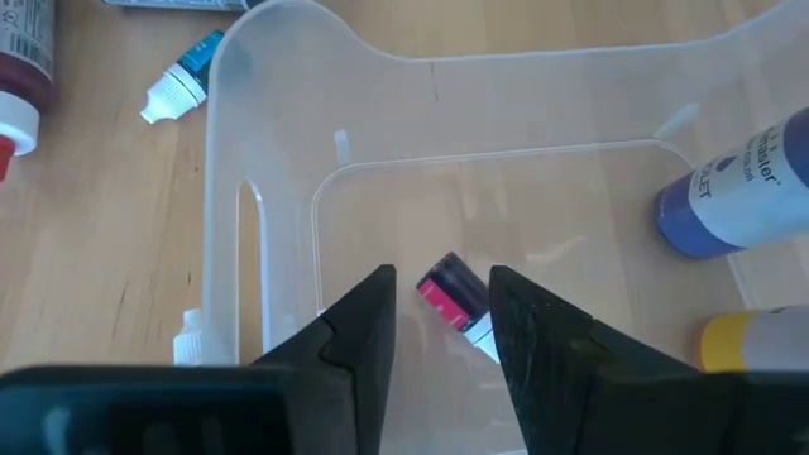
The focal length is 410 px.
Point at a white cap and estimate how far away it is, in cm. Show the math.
Pixel: (175, 95)
Edge pixels: (149, 122), (192, 78)
Size in pixels = sqrt((192 - 149)**2 + (122 - 78)**2) = 62 px
Actual size ~ 2.6 cm
Distance from the camera = focal length * actual size / size in pixels = 410 * 2.6 / 62 = 17.2 cm
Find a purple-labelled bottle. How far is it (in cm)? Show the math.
Pixel: (735, 206)
Edge pixels: (726, 155), (771, 241)
Size in pixels = sqrt((771 - 726)**2 + (241 - 155)**2) = 97 px
Actual size ~ 3.2 cm
Distance from the camera = focal length * actual size / size in pixels = 410 * 3.2 / 97 = 13.5 cm
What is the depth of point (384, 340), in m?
0.09
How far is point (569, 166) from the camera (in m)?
0.18
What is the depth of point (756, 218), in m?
0.13
